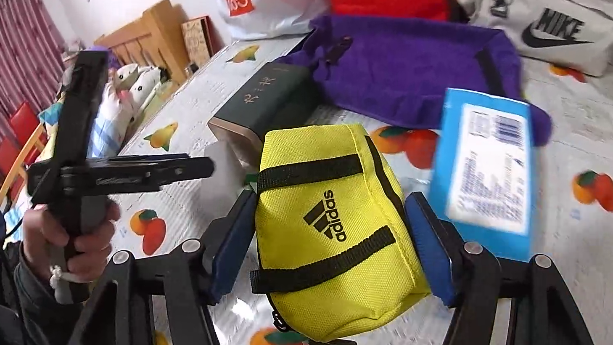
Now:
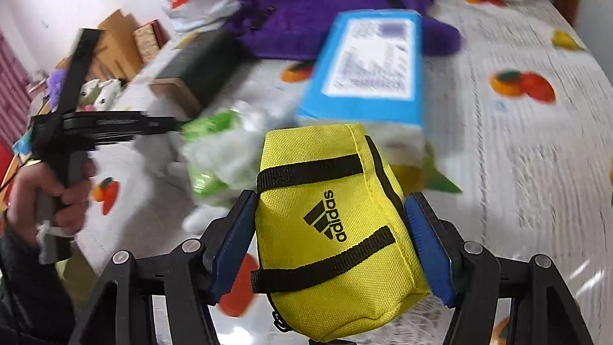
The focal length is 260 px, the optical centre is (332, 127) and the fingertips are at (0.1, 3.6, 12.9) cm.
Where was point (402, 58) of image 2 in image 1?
[520, 177]
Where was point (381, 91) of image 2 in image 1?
[501, 220]
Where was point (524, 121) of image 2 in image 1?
[591, 231]
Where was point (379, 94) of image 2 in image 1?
[499, 222]
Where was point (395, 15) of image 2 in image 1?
[508, 107]
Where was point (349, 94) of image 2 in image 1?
[472, 219]
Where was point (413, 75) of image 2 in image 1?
[527, 196]
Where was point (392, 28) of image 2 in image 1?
[508, 128]
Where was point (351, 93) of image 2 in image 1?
[473, 218]
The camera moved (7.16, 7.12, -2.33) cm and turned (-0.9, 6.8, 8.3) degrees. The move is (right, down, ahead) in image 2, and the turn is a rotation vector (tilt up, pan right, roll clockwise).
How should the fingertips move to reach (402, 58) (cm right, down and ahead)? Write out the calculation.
Match in image 1: (520, 177)
Lens distortion: too large to triangulate
Estimated depth ~ 19.8 cm
Right of the camera ~ 5.6 cm
Down from the camera ~ -5.6 cm
From the fingertips = (right, down, depth) - fingertips = (5.6, -5.6, 19.8) - (0.1, 3.6, 12.9) = (5.5, -9.2, 6.9) cm
Would the fingertips close on that exact spot? no
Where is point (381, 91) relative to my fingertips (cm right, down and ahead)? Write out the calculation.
Match in image 1: (501, 220)
Lens distortion: too large to triangulate
Estimated depth ~ 17.9 cm
Right of the camera = (x - centre x) * depth / focal length = (381 - 332) * 17.9 / 260 = 3.4 cm
Down from the camera = (y - centre y) * depth / focal length = (91 - 127) * 17.9 / 260 = -2.5 cm
From the fingertips = (right, down, depth) - fingertips = (3.4, -2.5, 17.9) - (0.1, 3.6, 12.9) = (3.3, -6.1, 5.0) cm
Would the fingertips close on that exact spot? no
